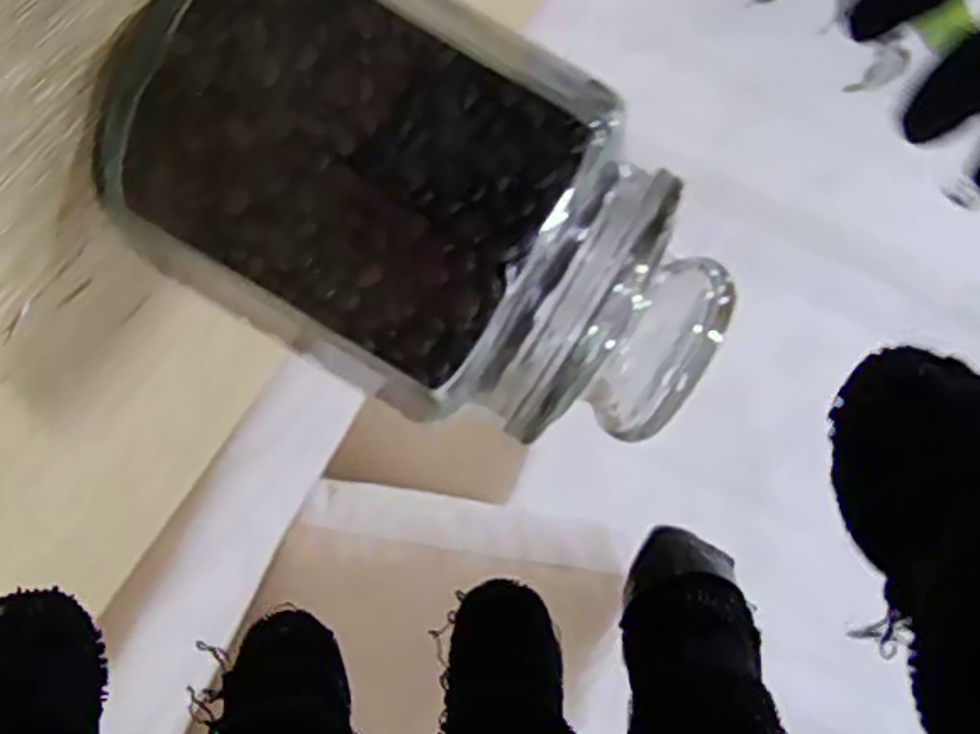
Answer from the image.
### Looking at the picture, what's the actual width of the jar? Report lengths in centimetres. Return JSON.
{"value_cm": 10.6}

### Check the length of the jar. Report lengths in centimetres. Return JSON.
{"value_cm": 18.1}

